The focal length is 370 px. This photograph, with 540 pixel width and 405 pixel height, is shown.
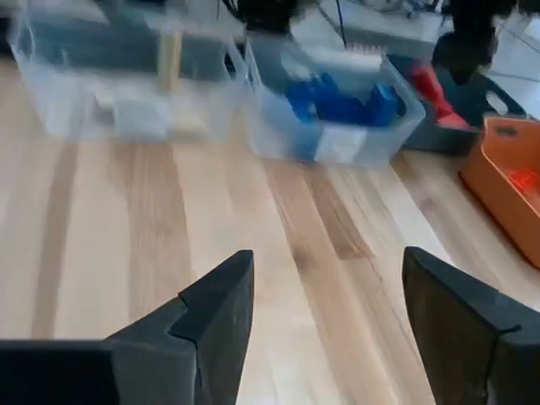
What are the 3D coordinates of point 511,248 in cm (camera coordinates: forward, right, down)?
(40.8, 28.2, 5.3)

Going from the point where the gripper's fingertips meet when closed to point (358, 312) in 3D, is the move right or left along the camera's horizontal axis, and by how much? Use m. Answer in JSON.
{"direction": "right", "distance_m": 0.058}

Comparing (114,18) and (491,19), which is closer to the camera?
(491,19)

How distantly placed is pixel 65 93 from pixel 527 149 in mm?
577

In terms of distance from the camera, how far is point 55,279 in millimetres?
259

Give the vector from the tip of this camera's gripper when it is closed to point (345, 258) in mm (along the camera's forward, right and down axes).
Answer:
(230, 56, 33)

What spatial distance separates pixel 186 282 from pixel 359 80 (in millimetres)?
362

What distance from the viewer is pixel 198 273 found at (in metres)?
0.290

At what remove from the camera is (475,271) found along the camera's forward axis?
1.203 ft

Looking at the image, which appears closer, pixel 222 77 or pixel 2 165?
pixel 2 165

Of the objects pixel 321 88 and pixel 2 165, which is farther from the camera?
pixel 321 88

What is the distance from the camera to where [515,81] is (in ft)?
11.979

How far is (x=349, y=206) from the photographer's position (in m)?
0.391

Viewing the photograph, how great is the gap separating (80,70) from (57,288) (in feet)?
0.922

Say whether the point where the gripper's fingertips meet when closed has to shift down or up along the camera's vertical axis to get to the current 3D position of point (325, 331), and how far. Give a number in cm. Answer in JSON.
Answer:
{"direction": "down", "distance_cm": 8.2}

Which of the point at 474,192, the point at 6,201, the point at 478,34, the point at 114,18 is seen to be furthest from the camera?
the point at 474,192

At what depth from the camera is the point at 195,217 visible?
0.329 m

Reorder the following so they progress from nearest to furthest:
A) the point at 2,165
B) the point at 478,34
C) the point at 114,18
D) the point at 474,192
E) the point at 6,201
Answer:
the point at 6,201
the point at 2,165
the point at 478,34
the point at 114,18
the point at 474,192

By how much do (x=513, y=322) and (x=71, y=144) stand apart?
38.0 cm

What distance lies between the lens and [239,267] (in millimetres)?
93

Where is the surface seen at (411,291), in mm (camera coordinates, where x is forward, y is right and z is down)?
(91, 36, 23)

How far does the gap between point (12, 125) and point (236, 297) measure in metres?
0.365

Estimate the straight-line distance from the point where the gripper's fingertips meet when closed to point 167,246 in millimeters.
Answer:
216

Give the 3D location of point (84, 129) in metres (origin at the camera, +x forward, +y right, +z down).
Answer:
(0.356, -0.177, -0.070)

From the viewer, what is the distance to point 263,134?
1.282ft

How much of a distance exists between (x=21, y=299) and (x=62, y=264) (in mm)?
33

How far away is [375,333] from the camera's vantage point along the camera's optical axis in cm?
28.9
